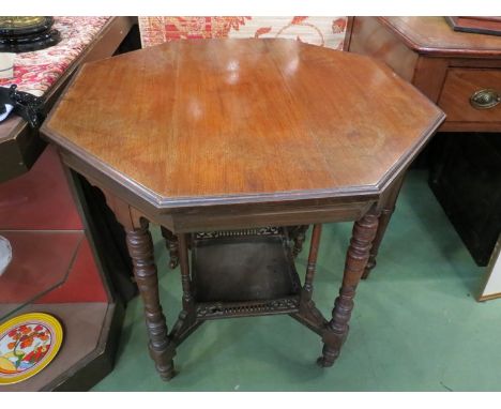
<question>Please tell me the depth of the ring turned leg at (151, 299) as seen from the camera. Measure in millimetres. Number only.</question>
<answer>1475</answer>
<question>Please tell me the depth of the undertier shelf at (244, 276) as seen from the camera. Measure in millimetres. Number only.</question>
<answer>1749</answer>
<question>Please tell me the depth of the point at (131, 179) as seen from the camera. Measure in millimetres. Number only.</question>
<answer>1203</answer>
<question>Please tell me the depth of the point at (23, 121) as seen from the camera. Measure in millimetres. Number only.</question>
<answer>1315</answer>
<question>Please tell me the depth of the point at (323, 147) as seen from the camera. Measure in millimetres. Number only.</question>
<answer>1292</answer>
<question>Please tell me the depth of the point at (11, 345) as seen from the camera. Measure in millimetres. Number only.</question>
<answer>1723</answer>
